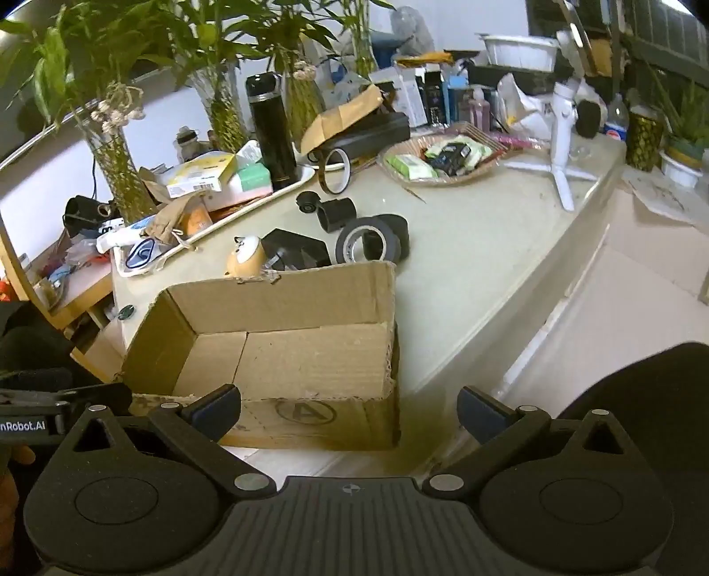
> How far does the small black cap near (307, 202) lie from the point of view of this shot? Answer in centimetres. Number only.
51.2
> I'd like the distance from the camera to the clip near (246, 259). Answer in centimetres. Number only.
39.0
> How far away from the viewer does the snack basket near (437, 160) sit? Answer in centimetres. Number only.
53.9
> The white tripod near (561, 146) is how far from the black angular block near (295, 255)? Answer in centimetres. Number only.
50.0
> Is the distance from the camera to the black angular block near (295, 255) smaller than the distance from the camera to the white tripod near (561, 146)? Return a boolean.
true
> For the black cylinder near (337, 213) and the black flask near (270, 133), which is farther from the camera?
black flask
